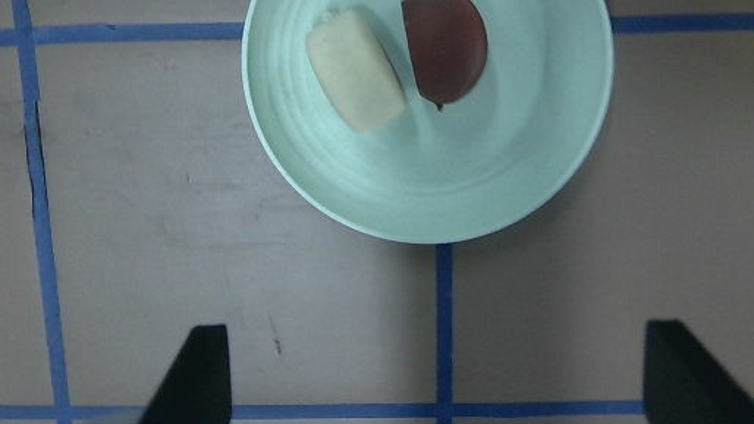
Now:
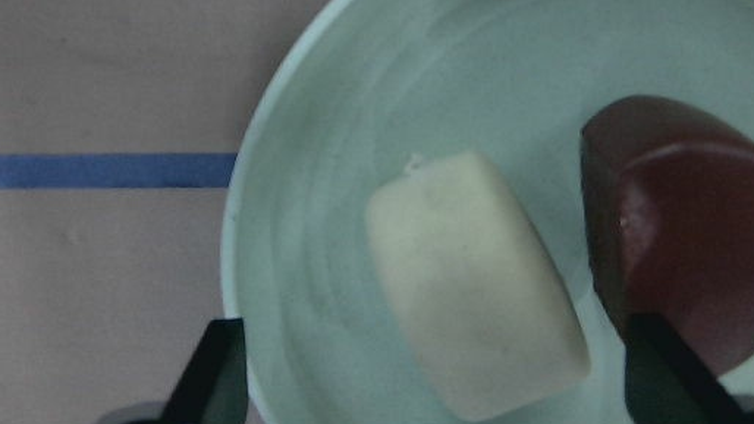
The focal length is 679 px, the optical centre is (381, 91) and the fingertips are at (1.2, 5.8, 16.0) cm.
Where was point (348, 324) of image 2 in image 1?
[300, 106]
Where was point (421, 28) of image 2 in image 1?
out of view
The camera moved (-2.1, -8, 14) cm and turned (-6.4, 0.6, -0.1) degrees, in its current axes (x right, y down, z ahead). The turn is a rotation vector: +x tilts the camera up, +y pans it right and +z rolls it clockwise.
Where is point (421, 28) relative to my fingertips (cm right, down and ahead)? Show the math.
In image 1: out of view, so can't triangulate
Depth: about 16.2 cm
Right of the camera = (x - centre x) * depth / focal length = (421 - 381) * 16.2 / 679 = 1.0 cm
Down from the camera = (y - centre y) * depth / focal length = (28 - 91) * 16.2 / 679 = -1.5 cm
From the fingertips = (right, down, depth) - fingertips = (1.0, -1.5, 16.2) - (1.2, 5.8, 16.0) = (-0.2, -7.3, 0.2) cm
Between the fingers? no
